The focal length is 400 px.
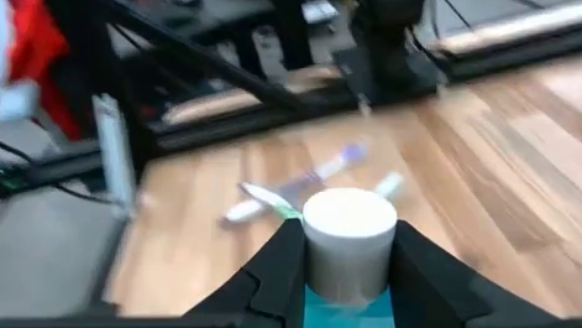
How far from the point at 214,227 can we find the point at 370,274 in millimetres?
357

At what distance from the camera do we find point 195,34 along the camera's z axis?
86.4cm

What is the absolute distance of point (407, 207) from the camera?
387 mm

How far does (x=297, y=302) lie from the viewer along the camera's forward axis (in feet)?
0.25

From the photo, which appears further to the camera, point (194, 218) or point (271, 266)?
point (194, 218)

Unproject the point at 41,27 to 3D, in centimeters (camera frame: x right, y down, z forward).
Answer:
(-77.6, -42.3, 127.9)

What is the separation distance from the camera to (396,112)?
1.746 ft

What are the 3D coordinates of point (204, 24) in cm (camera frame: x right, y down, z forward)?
(-18.5, -30.0, 87.4)

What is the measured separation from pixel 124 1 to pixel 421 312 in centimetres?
48.7

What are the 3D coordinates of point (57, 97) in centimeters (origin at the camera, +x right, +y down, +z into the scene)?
(-78.7, -22.5, 138.4)

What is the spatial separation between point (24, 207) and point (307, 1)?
81.13 inches

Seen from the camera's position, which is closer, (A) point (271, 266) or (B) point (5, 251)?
(A) point (271, 266)

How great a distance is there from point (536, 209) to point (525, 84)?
0.786ft

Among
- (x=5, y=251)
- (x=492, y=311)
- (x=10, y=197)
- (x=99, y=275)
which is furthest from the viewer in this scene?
(x=5, y=251)

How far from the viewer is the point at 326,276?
91 millimetres

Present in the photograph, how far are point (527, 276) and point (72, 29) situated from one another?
20.25 inches

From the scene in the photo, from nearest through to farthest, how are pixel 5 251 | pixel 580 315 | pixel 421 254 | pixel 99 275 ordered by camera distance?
1. pixel 421 254
2. pixel 580 315
3. pixel 99 275
4. pixel 5 251

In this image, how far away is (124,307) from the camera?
36.8 centimetres

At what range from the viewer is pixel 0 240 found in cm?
201.6

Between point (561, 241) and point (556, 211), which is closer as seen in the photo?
point (561, 241)

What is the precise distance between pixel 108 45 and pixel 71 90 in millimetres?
1063

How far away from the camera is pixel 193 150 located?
57.2 centimetres

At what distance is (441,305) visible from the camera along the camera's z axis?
6.6 centimetres
